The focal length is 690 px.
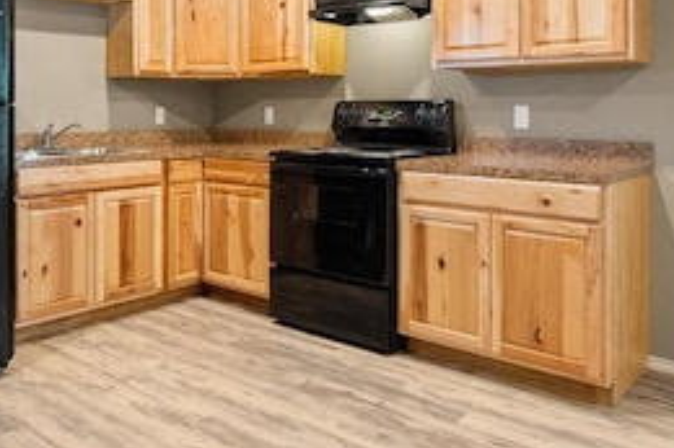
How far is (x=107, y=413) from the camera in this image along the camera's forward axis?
9.23 feet

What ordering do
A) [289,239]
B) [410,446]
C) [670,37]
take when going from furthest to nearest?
[289,239] → [670,37] → [410,446]

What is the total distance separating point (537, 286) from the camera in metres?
3.12

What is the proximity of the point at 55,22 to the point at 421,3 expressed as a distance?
225 cm

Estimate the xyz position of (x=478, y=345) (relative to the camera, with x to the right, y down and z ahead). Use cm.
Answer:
(62, 52, 332)

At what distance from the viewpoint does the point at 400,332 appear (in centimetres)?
358

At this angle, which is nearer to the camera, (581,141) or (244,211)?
(581,141)

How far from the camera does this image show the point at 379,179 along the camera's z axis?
3.51m

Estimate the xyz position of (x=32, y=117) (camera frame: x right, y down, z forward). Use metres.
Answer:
(-1.87, -0.65, 3.97)

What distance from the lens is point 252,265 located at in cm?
418

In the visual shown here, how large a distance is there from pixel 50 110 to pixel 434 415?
2.83 metres

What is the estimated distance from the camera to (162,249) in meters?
4.12

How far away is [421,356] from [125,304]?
175 cm

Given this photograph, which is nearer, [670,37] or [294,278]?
[670,37]

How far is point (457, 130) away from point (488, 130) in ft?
0.58

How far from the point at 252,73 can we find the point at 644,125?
7.52ft

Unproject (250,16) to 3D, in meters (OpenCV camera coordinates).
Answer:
(-0.58, -1.37, 4.31)

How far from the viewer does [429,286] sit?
344cm

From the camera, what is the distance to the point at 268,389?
3.10 meters

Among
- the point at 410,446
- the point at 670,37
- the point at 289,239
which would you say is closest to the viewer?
the point at 410,446

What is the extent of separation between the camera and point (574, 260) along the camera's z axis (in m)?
3.01

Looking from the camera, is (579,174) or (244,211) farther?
(244,211)

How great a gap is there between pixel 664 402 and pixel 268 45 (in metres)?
2.79
